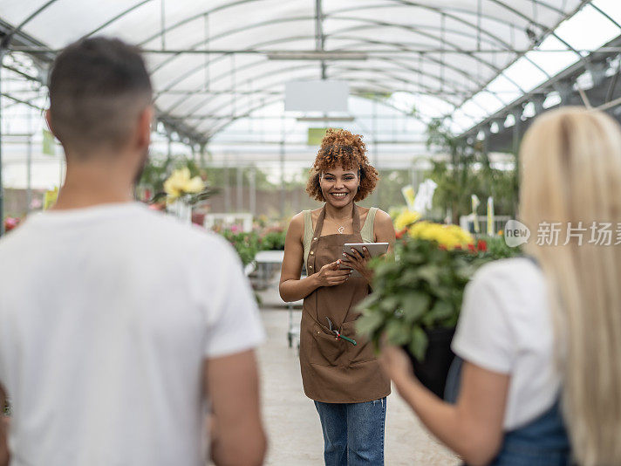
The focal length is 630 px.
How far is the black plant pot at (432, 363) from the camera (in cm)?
116.5
